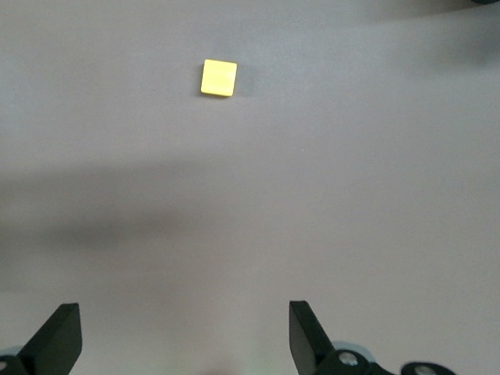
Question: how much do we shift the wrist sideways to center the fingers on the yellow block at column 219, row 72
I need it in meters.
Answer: 0.031 meters to the right

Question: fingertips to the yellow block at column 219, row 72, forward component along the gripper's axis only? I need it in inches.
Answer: 15.8 inches

